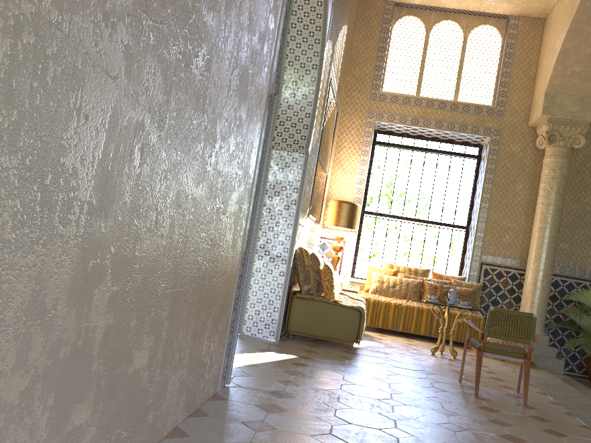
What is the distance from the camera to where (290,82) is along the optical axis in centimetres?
985

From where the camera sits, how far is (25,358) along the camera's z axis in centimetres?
238

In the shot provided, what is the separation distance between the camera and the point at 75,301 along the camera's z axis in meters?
2.72

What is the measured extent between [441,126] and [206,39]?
447 inches

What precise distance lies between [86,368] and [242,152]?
9.43 feet

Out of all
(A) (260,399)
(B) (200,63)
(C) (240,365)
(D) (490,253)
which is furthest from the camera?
(D) (490,253)

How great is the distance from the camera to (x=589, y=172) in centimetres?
1400

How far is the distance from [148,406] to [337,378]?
3.95m

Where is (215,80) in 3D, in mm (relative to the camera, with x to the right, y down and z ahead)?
(-572, -1001, 4286)

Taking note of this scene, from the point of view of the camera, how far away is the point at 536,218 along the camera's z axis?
1338cm

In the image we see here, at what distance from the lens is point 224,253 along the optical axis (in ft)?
17.5

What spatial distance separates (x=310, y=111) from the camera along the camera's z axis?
9.81 metres

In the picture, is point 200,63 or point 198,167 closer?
point 200,63

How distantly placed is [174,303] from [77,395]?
51.1 inches

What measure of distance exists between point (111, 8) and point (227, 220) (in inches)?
108

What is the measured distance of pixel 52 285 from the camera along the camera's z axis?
8.22 ft

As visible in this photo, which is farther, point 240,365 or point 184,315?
point 240,365

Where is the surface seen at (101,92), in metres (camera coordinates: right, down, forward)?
(-0.86, -0.57, 2.68)

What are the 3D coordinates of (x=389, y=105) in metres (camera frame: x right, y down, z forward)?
(2.31, -2.85, 14.69)

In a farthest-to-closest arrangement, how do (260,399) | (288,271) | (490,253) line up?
(490,253) > (288,271) > (260,399)

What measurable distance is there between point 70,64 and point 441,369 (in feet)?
27.3

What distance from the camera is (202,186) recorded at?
4366 mm
